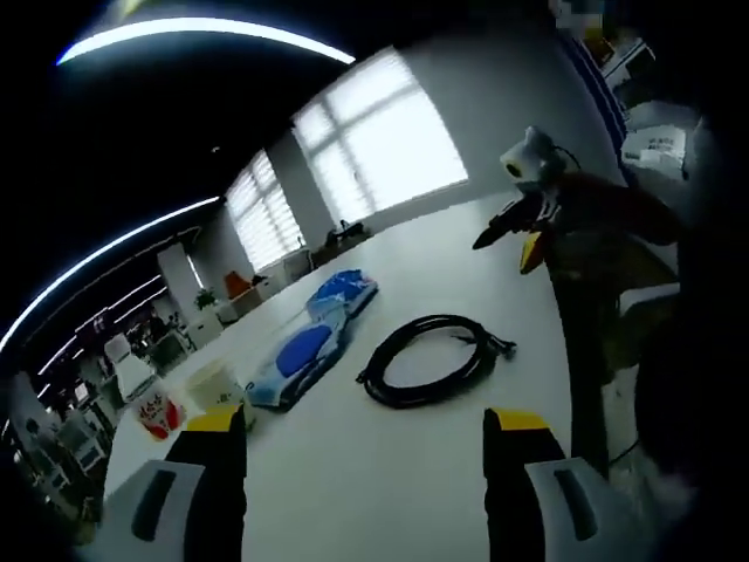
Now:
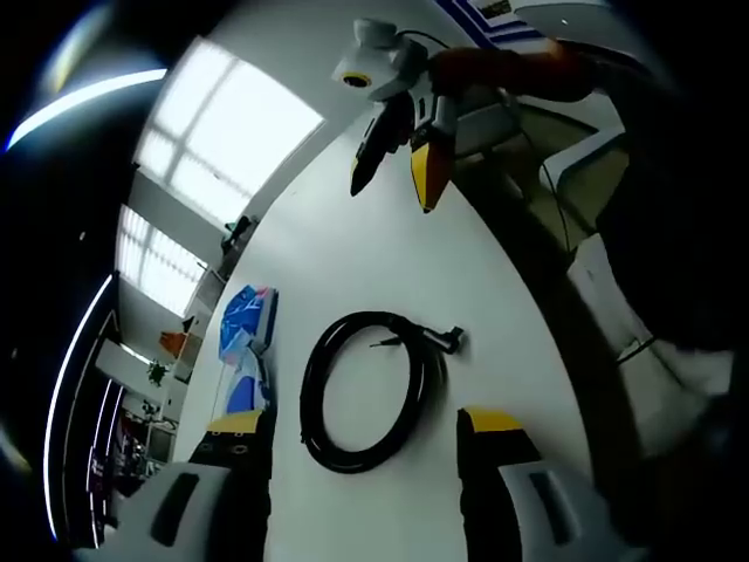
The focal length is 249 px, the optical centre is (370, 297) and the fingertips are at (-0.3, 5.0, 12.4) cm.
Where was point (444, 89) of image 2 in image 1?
[563, 201]
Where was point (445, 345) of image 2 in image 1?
[501, 345]
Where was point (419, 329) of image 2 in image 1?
[488, 335]
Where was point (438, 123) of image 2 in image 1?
[551, 221]
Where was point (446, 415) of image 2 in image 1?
[481, 395]
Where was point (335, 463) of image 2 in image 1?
[377, 391]
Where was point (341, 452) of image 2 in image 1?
[386, 386]
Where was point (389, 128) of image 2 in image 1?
[520, 213]
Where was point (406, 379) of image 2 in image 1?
[464, 361]
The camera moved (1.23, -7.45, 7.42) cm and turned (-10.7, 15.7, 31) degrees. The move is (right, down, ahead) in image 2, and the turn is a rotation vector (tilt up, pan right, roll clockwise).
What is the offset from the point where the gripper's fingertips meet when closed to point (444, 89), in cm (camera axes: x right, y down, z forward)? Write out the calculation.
In image 1: (563, 201)
Lens distortion: too large to triangulate
Depth by eye ~ 13.7 cm
Right of the camera ~ 5.8 cm
Down from the camera ~ -16.2 cm
From the fingertips = (right, down, depth) - fingertips = (5.8, -16.2, 13.7) - (-0.3, 5.0, 12.4) = (6.1, -21.2, 1.3) cm
Would closing now pinch that exact spot? no
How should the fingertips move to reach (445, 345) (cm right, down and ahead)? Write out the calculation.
In image 1: (501, 345)
Lens distortion: too large to triangulate
Depth by eye ~ 14.3 cm
Right of the camera ~ 4.5 cm
Down from the camera ~ 2.9 cm
From the fingertips = (right, down, depth) - fingertips = (4.5, 2.9, 14.3) - (-0.3, 5.0, 12.4) = (4.8, -2.1, 1.9) cm
Would closing now pinch that exact spot? no
